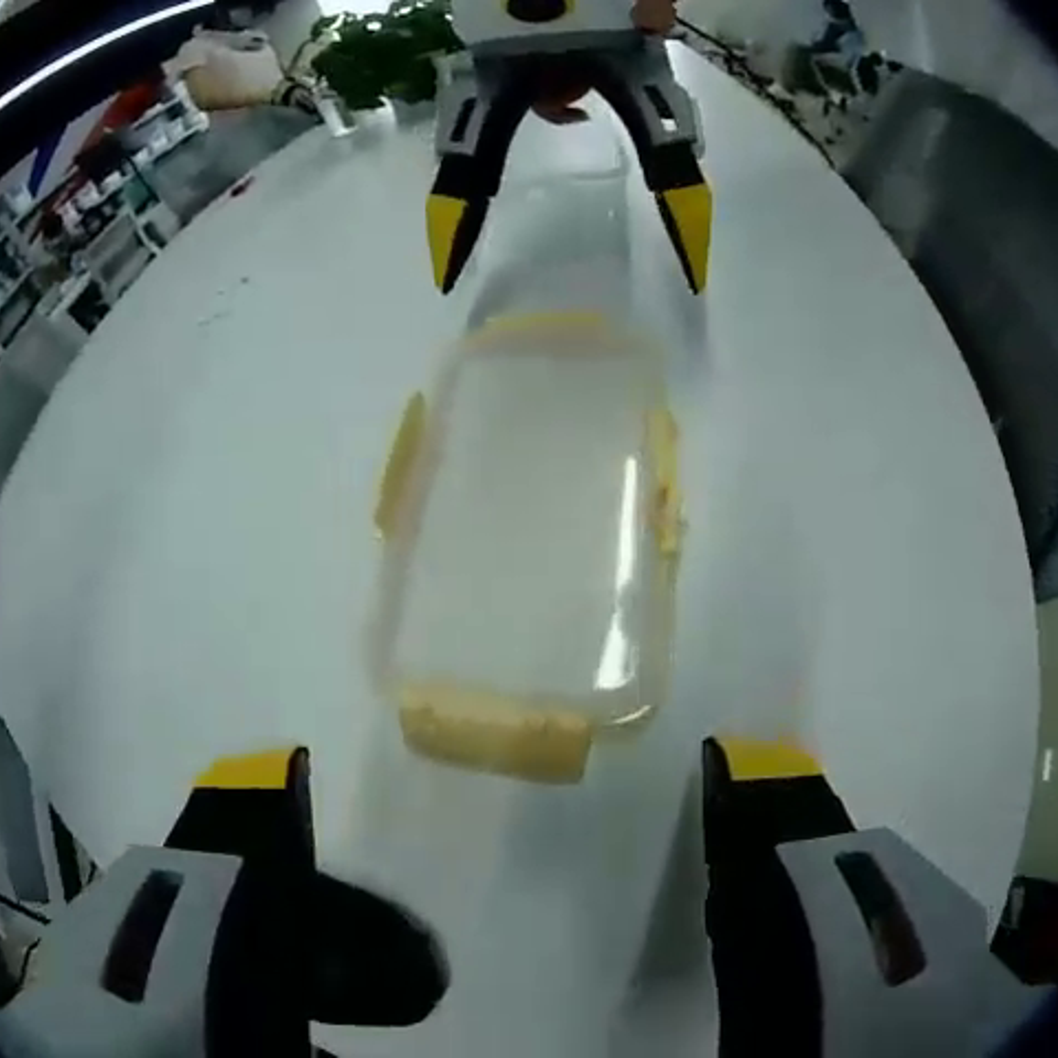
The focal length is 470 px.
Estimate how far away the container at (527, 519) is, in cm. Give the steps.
True span ≈ 11.8 cm
Edges: (385, 540), (678, 551)
Span in pixels = √((678 − 385)² + (551 − 540)²) = 293 px
Distance = focal length × true span ÷ span in pixels = 470 × 11.8 ÷ 293 = 18.9 cm
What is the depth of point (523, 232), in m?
0.281
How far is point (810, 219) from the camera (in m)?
0.237
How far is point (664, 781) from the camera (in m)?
0.131
